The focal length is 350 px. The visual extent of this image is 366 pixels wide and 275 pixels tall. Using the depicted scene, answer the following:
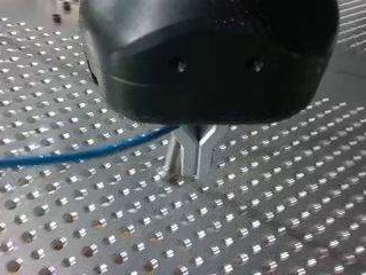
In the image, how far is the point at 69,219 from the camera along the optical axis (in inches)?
9.19

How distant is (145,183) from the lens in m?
0.266

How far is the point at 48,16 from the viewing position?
0.397 m

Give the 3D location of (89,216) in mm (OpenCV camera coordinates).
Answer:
(-64, 55, 238)

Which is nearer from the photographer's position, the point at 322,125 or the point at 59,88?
the point at 59,88

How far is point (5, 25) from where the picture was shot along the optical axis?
0.369 m

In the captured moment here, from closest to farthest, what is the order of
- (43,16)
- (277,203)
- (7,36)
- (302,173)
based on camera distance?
(277,203) → (302,173) → (7,36) → (43,16)

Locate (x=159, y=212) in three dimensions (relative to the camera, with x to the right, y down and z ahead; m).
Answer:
(-0.017, 0.054, 0.251)

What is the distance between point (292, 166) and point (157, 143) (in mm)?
120

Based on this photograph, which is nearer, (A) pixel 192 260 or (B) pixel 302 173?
(A) pixel 192 260

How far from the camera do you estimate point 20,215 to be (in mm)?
229

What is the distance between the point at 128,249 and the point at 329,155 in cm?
20.8

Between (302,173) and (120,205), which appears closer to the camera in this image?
(120,205)

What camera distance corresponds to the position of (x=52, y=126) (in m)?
0.288

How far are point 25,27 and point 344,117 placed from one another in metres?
0.355

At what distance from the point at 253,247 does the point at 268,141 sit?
11.2 cm

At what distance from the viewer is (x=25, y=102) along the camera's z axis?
29.9 cm

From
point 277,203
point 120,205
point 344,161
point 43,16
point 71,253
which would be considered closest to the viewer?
point 71,253

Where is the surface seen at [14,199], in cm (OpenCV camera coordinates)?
(-11.6, 4.3, 23.5)

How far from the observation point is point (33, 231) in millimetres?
223

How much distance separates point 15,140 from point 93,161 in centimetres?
6.3

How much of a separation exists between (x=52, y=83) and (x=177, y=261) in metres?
0.202

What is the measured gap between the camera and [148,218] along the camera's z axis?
24.5cm
